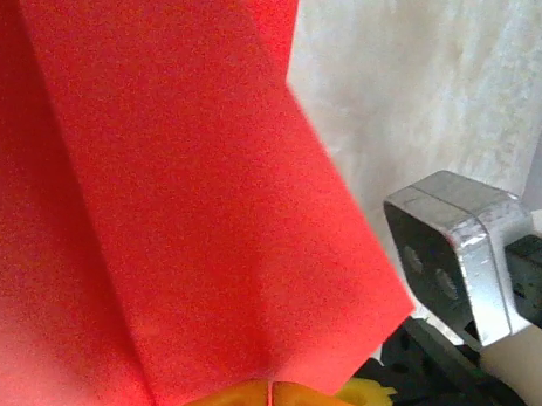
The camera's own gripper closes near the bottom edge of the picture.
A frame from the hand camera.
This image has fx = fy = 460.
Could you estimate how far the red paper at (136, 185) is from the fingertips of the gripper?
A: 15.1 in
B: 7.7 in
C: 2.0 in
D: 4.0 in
C
